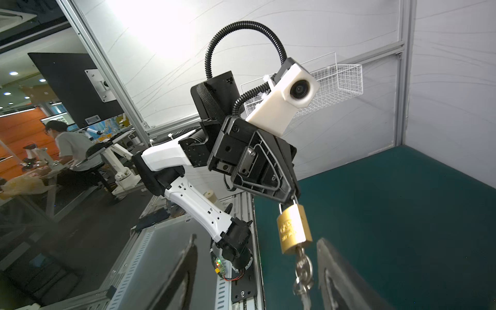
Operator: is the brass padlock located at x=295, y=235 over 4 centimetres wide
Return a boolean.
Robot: false
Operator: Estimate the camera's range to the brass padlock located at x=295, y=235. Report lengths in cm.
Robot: Somewhere near 12 centimetres.
